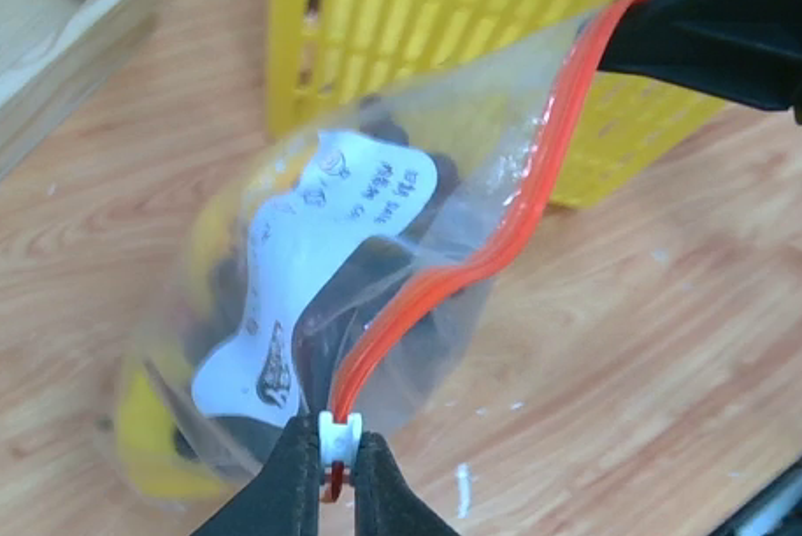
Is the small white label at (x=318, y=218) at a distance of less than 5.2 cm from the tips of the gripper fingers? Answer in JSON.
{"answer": false}

